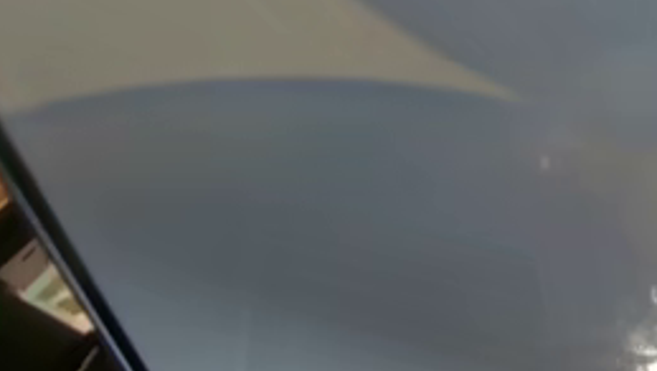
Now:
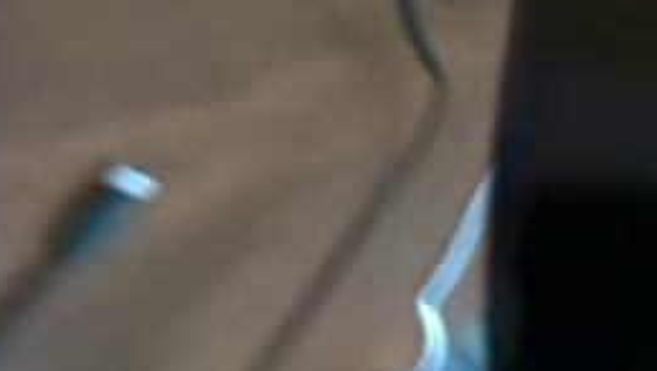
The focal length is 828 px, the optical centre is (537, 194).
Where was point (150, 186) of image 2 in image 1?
out of view
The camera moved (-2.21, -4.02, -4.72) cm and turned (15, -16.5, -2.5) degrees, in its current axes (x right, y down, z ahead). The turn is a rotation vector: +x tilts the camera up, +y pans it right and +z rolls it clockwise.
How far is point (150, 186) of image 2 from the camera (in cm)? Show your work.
Match in image 1: out of view, so can't triangulate
Depth ≈ 24.7 cm
